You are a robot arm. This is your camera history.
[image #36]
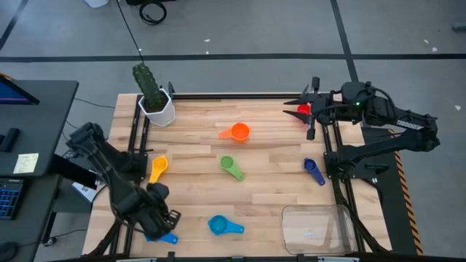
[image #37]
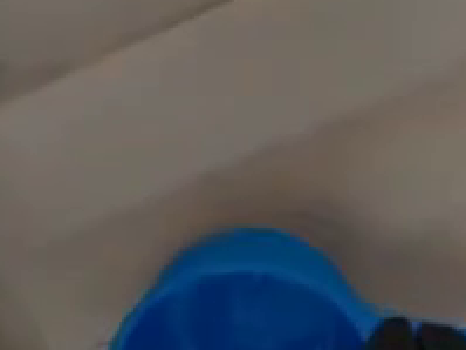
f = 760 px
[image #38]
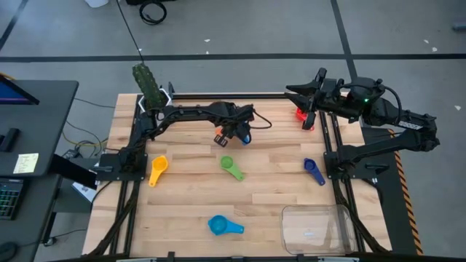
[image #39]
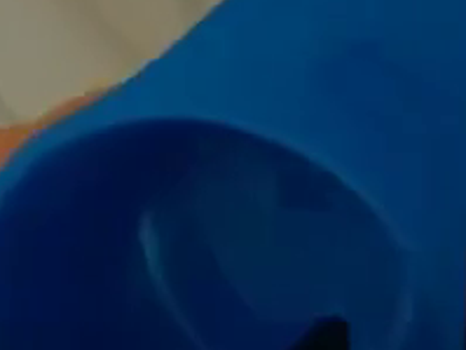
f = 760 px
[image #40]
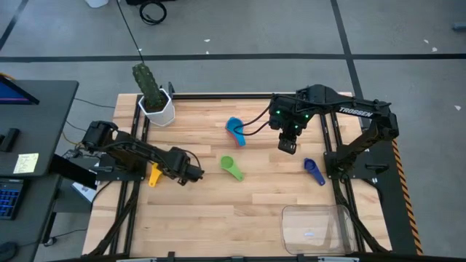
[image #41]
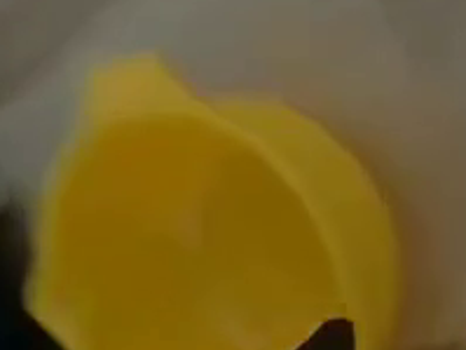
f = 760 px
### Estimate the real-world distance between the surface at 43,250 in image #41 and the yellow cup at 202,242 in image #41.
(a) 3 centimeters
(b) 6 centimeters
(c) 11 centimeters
a

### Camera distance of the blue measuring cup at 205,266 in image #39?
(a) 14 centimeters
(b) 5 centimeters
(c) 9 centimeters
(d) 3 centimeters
a

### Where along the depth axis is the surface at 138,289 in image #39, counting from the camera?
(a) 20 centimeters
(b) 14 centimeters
b

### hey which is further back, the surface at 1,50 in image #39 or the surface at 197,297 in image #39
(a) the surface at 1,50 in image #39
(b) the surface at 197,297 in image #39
a

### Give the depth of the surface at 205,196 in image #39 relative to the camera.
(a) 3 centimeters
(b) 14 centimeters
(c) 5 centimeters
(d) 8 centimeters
b

